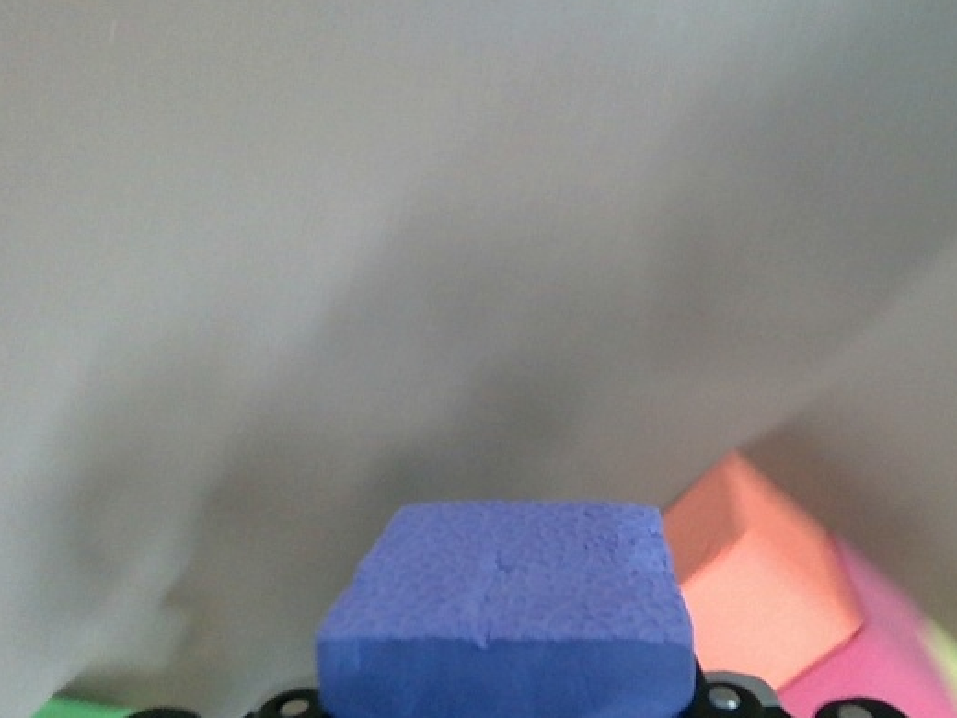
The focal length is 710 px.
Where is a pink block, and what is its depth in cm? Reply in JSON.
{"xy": [884, 665], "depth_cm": 25.6}
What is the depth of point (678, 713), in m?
0.11
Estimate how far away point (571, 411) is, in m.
0.30
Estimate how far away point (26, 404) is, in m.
0.32
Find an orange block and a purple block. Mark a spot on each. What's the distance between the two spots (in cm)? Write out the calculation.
Orange block: pixel (764, 586), depth ≈ 24.6 cm
Purple block: pixel (507, 643), depth ≈ 10.3 cm
Difference across the image ≈ 8.4 cm
Depth difference = 24.6 - 10.3 = 14.3 cm
Total distance = √(difference across the image² + depth difference²) = √(8.4² + 14.3²) = 16.6 cm
